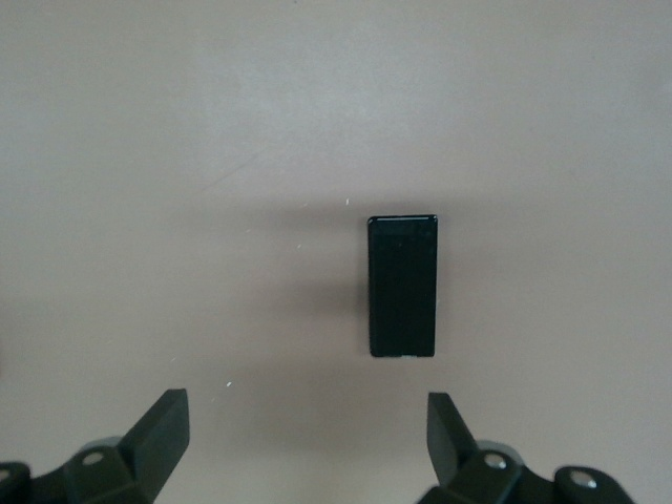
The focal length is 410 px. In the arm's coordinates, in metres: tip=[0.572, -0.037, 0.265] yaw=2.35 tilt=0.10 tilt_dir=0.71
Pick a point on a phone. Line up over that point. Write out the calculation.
Phone: pixel (402, 240)
Going straight down, the gripper lands at: (327, 254)
Offset right in the image ≈ 0.077 m
Offset up in the image ≈ 0.015 m
Image right, in the arm's axes = (cos(yaw), sin(yaw)) = (cos(2.35), sin(2.35)) = (-0.703, 0.711)
Image up, in the arm's axes = (-sin(yaw), cos(yaw)) = (-0.711, -0.703)
Move = offset right · image right + offset up · image up = 0.077 · (-0.703, 0.711) + 0.015 · (-0.711, -0.703) = (-0.065, 0.044) m
Goal = tip + move = (0.572, -0.037) + (-0.065, 0.044) = (0.507, 0.007) m
Distance to move = √((-0.065)² + 0.044²) = 0.078 m
Lined up to begin with (within 0.02 m)? 0.078 ≥ 0.02, so no
